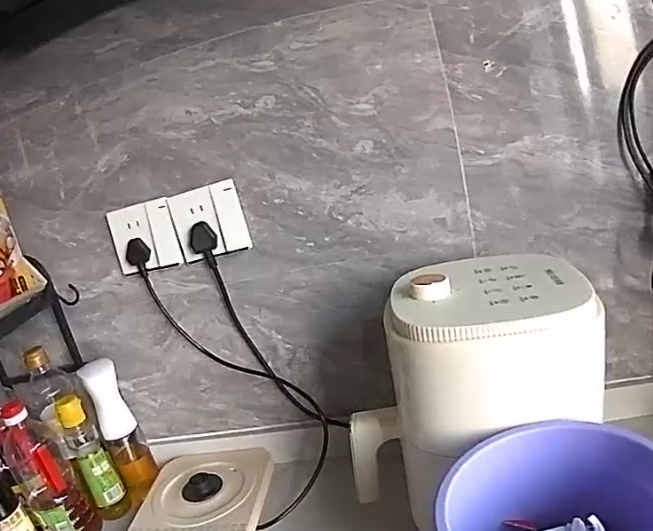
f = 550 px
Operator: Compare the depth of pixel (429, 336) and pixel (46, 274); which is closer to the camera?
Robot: pixel (429, 336)
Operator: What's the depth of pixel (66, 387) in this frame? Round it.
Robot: 0.68 meters
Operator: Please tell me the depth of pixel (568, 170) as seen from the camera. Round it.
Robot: 0.60 meters
